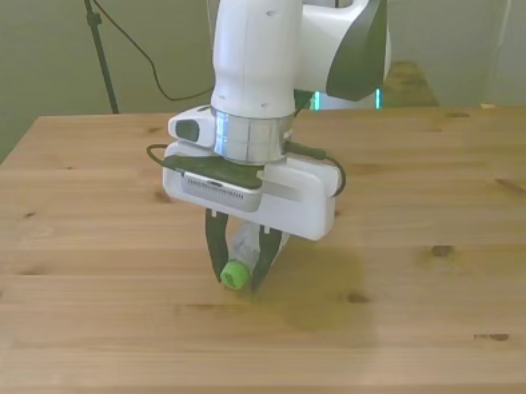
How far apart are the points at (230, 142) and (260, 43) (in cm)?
10.4
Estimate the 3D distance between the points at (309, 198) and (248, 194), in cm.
7.0
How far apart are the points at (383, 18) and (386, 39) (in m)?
0.03
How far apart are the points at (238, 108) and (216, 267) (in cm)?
22.1
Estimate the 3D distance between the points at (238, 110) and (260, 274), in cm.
20.4
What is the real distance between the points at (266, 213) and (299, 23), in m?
0.20
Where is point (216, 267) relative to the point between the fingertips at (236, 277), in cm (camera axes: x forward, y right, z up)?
-0.1, -2.4, 1.2
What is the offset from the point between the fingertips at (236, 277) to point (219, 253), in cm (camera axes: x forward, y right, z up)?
-0.5, -2.0, 3.0
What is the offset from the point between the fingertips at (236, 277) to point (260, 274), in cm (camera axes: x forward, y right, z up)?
-3.1, 3.0, 1.1
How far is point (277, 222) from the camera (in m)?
0.56
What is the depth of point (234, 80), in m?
0.50
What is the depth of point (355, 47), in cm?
54.1
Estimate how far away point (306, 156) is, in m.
0.54
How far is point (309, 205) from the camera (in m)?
0.54
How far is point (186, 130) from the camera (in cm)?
55.5
